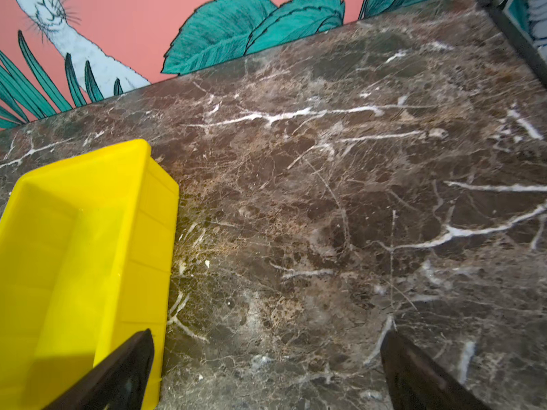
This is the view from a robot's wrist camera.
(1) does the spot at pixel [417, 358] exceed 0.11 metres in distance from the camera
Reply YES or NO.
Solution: NO
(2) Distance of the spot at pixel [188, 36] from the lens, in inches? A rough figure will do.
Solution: 15 inches
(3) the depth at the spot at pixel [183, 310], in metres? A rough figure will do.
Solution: 0.22 metres
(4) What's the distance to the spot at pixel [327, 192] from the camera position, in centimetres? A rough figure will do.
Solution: 24 centimetres
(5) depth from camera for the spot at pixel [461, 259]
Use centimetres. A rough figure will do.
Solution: 19 centimetres
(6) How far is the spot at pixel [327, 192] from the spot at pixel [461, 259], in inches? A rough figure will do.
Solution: 5 inches
